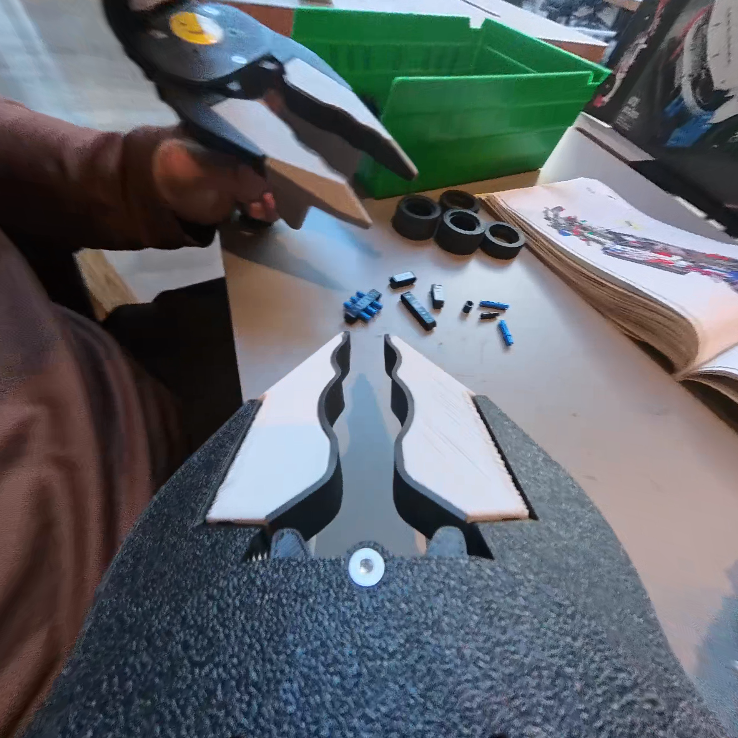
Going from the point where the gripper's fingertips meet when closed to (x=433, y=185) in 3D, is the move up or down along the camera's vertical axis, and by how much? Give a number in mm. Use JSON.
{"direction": "up", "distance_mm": 196}

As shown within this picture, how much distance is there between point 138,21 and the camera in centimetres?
16.9

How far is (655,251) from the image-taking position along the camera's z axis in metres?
0.299

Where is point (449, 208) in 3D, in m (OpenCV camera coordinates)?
(0.083, -0.164, 0.317)

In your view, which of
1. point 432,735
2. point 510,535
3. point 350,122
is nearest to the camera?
point 432,735

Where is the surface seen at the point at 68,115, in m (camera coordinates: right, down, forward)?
(-1.727, -1.459, 1.780)

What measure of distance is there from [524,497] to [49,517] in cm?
19.8

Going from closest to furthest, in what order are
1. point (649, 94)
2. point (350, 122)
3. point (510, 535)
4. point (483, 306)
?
1. point (510, 535)
2. point (350, 122)
3. point (483, 306)
4. point (649, 94)

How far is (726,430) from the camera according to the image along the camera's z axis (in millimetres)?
221

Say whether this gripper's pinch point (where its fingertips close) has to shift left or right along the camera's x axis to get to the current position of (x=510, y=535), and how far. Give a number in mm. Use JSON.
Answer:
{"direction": "right", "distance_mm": 28}

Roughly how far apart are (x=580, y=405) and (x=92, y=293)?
975 millimetres

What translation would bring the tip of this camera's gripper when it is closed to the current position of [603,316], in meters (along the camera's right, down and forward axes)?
(0.208, -0.033, 0.121)

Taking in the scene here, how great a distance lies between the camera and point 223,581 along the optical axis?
50 mm

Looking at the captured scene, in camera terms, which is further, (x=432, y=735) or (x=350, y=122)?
(x=350, y=122)

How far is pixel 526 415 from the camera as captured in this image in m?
0.210

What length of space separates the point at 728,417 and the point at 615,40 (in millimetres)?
2858

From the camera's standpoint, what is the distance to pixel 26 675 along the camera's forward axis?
126 mm

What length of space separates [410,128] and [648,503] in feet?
1.112

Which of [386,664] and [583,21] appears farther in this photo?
[583,21]

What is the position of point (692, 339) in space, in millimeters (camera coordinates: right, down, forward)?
(235, -22, 225)

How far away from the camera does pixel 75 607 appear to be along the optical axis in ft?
0.465

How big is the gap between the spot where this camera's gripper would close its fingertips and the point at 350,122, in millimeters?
143

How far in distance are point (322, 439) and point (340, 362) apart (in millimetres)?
48

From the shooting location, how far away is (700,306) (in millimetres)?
234

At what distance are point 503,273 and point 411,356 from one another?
0.731 ft

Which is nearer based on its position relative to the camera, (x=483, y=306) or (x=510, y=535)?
(x=510, y=535)

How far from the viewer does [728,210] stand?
42.0cm
